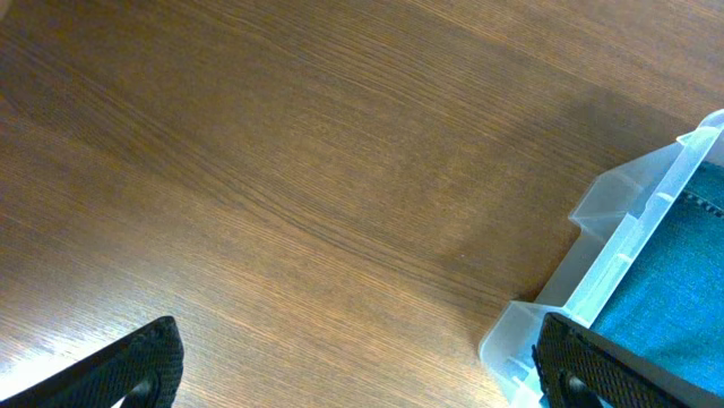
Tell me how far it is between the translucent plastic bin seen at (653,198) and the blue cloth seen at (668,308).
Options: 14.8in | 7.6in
7.6in
